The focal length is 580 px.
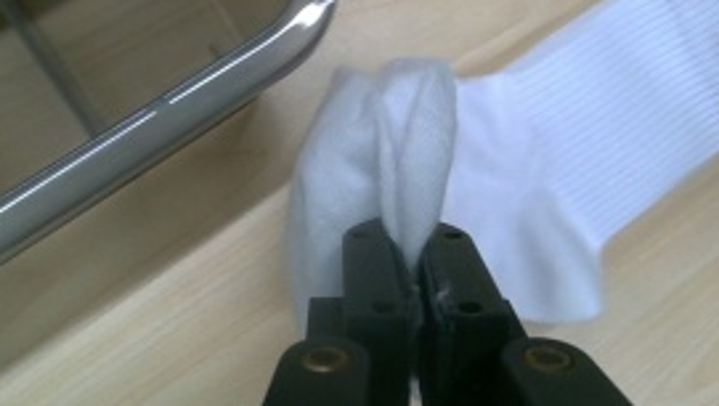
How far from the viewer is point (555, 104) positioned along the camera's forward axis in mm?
220

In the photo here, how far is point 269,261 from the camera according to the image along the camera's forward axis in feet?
0.649

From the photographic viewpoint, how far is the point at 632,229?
0.230m

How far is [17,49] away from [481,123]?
15.7 cm

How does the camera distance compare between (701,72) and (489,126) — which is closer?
(489,126)

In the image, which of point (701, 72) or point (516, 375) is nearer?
point (516, 375)

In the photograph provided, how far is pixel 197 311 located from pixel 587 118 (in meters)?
0.160

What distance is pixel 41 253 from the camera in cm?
18.1

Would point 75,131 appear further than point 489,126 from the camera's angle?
No

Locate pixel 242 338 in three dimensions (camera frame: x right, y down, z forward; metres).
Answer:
(-0.040, 0.046, 0.194)

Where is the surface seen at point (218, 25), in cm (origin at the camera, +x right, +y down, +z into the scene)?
(-4.9, -6.1, 20.0)

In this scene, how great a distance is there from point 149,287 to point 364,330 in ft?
0.426

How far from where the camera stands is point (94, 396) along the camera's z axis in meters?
0.182

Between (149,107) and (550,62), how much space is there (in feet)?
0.525

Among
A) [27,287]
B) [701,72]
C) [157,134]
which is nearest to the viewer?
[157,134]

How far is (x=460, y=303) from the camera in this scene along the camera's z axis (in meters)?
0.082

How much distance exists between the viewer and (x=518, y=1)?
0.226 meters

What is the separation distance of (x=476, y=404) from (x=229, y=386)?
0.435ft

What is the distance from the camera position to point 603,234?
222 mm

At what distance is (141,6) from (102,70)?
1.00 inches

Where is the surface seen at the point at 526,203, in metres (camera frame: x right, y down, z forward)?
(0.059, 0.000, 0.205)

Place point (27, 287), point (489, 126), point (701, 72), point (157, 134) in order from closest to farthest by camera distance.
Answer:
1. point (157, 134)
2. point (27, 287)
3. point (489, 126)
4. point (701, 72)

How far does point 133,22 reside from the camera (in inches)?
7.60
